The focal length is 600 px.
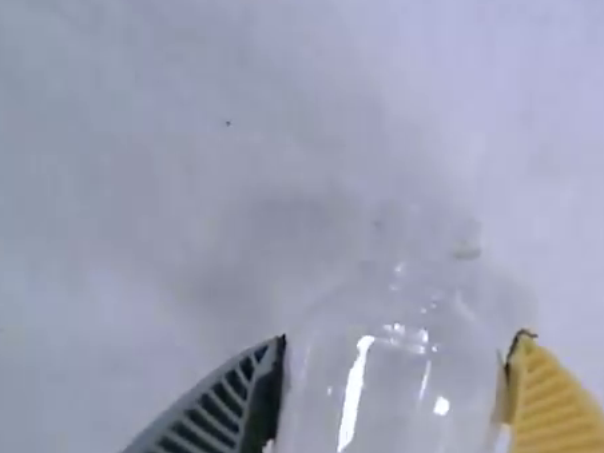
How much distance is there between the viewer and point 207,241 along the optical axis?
5.26 inches

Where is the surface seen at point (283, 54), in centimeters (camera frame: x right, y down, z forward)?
(-0.4, -3.6, 12.9)

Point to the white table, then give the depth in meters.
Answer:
(118, 100), 0.132 meters

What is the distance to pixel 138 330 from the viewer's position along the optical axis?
13.6cm

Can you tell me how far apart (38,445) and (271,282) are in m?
0.065

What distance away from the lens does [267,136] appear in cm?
13.1

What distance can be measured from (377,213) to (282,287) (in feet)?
0.088

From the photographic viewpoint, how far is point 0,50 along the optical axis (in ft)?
0.432

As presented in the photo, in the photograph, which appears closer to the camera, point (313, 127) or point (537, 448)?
point (537, 448)

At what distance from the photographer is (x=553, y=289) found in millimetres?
132

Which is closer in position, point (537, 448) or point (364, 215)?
point (537, 448)

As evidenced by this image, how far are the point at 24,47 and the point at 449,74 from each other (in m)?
0.088

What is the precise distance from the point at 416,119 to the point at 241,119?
0.037 m

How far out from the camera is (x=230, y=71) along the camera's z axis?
0.427ft

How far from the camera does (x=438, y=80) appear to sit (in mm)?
129

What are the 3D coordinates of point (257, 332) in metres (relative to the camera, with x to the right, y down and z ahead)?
(-0.010, 0.024, 0.135)

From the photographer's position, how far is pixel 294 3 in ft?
0.421
